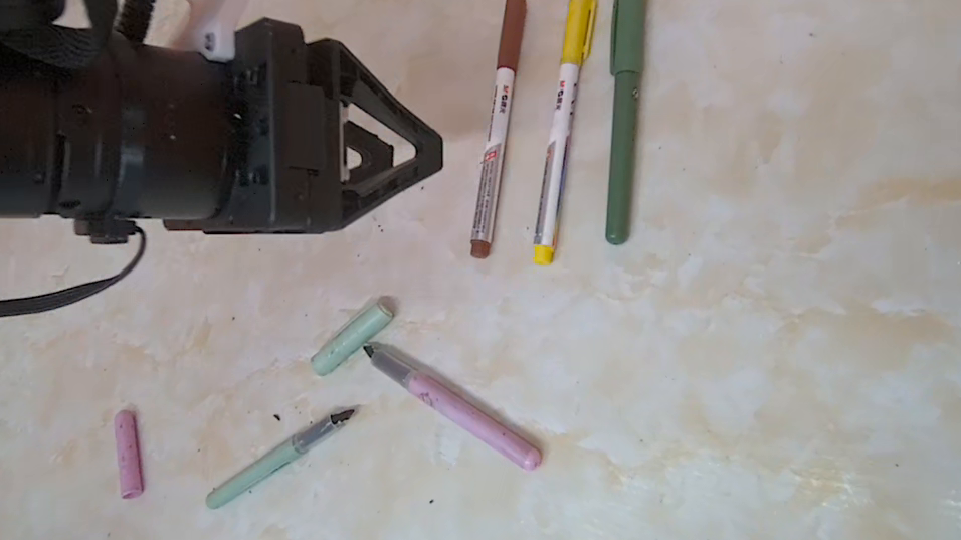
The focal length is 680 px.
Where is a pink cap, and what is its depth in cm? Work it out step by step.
Pixel: (124, 420)
Edge pixels: (123, 410), (133, 497)
Size in pixels = √((133 − 123)² + (497 − 410)²) = 88 px
True size ≈ 5.9 cm
Distance from the camera = focal length × true size ÷ size in pixels = 680 × 5.9 ÷ 88 = 45.6 cm
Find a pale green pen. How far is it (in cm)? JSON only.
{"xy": [305, 437], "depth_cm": 39.1}
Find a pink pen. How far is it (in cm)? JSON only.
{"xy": [392, 362], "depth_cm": 37.2}
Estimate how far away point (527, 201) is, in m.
0.357
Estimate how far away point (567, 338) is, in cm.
32.7
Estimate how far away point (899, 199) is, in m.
0.266
